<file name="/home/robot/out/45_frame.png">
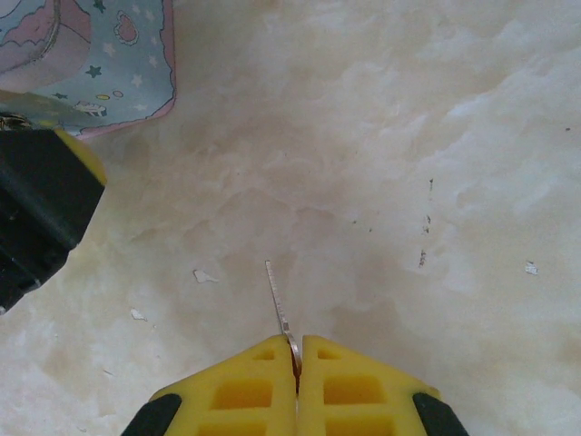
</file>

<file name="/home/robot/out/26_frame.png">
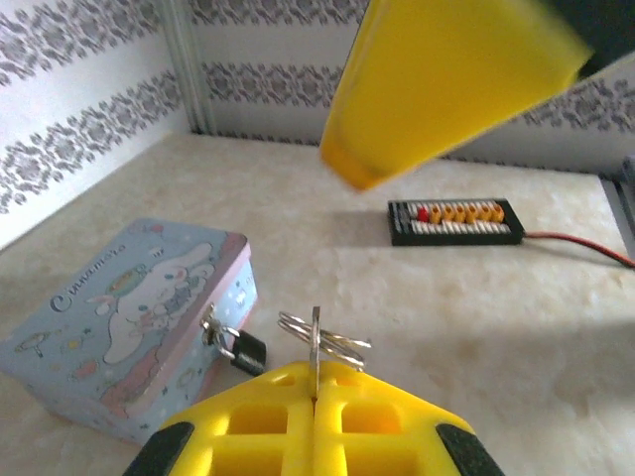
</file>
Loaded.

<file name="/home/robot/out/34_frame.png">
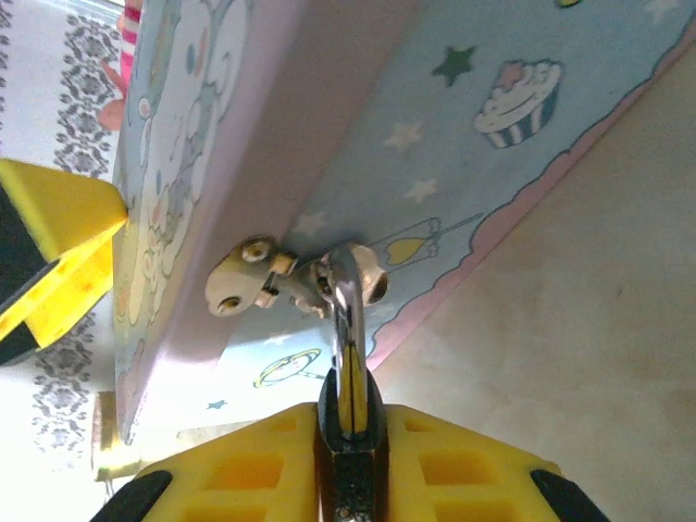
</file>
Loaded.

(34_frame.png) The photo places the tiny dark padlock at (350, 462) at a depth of 3 inches.
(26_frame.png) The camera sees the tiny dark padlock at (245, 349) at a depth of 13 inches.
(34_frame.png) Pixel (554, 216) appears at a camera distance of 4 inches.
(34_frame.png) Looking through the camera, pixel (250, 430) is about 3 inches away.
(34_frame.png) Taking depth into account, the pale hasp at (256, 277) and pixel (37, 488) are 30 inches apart.
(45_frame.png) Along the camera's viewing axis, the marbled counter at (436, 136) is 6 inches out.
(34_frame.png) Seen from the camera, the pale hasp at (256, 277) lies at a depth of 3 inches.
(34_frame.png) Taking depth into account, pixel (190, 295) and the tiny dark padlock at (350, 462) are 2 inches apart.
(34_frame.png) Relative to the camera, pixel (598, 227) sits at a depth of 4 inches.
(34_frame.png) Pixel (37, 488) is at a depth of 24 inches.
